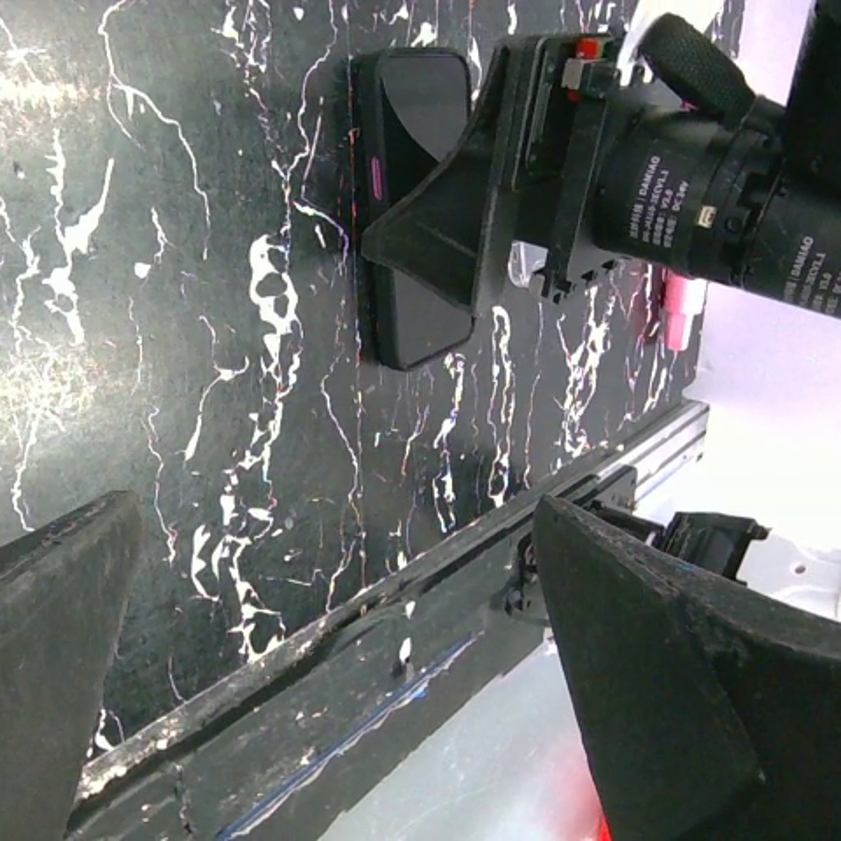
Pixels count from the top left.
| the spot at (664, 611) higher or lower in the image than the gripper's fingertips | Lower |
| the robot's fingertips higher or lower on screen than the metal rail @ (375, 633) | Higher |
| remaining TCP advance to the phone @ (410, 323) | 0.188 m |
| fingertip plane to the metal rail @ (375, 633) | 0.089 m |
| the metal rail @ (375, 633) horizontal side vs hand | Right |
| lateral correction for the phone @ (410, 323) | Right |
